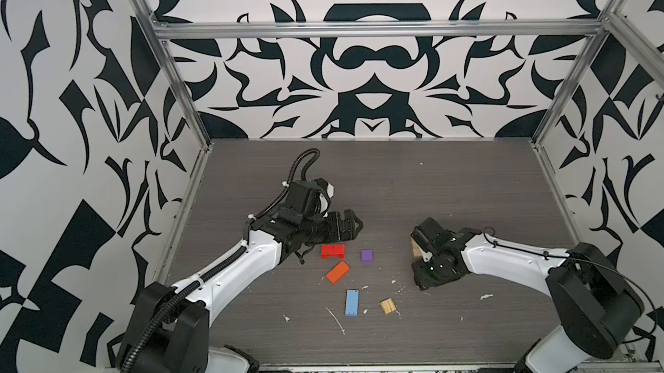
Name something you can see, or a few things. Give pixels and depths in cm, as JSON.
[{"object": "small natural wood block", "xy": [389, 306], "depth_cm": 85.9}, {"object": "orange rectangular block", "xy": [341, 269], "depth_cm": 92.4}]
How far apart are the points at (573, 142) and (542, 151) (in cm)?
18.8
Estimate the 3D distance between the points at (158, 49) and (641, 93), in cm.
124.5
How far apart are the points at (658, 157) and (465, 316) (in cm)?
56.5
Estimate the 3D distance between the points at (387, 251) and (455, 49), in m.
0.610
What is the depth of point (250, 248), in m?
0.557
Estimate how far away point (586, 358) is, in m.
0.516
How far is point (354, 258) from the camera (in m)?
0.952
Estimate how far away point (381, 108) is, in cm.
117.6
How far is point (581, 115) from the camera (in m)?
1.056
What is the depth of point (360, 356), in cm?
80.1
